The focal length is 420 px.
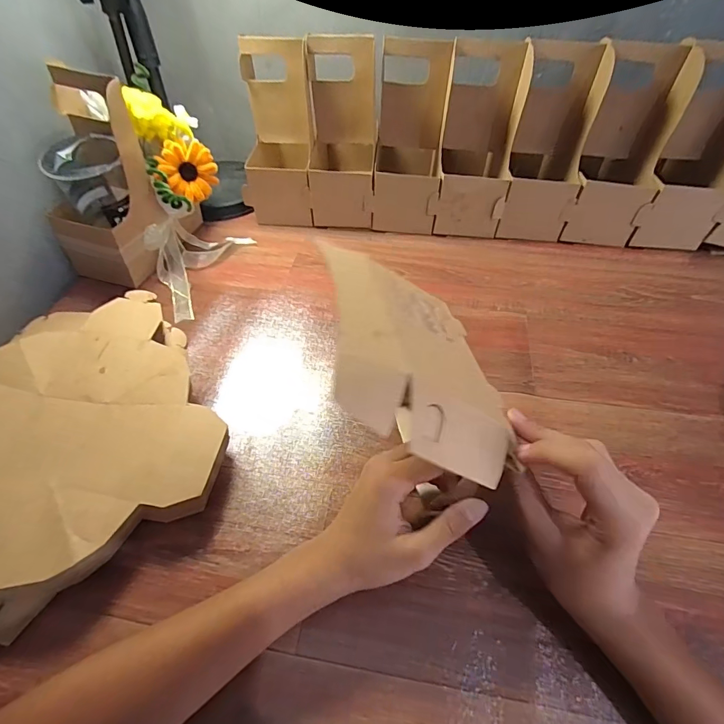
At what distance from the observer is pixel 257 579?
0.294m

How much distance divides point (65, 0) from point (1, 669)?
0.721 meters

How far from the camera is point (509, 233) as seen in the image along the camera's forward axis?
62.8 cm

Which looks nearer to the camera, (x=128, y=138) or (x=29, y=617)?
(x=29, y=617)

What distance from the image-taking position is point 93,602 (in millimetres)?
317

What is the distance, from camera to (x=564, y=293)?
0.548 m

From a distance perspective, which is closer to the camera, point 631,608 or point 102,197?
point 631,608

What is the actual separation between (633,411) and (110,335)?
551 mm

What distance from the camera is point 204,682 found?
0.266m

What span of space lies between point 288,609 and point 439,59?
64.5cm

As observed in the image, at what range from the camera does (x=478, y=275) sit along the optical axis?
0.578m

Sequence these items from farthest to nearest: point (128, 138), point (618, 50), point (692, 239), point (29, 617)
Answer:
1. point (692, 239)
2. point (618, 50)
3. point (128, 138)
4. point (29, 617)

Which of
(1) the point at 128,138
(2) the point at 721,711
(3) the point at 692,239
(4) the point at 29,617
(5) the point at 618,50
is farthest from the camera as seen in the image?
(3) the point at 692,239

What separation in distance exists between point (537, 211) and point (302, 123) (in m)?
0.370

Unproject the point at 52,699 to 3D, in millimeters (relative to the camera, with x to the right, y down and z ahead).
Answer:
(-175, 190, 235)

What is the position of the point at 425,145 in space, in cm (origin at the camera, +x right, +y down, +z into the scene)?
(9.6, -32.9, 63.3)

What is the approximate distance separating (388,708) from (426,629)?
54 mm

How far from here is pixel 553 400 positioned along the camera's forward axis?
1.416ft

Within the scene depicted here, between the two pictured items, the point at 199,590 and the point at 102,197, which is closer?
the point at 199,590

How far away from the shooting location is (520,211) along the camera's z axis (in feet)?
1.963

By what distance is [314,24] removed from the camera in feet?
2.014

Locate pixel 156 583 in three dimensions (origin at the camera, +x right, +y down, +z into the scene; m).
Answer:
(-0.163, 0.175, 0.330)

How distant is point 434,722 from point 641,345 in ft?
1.411
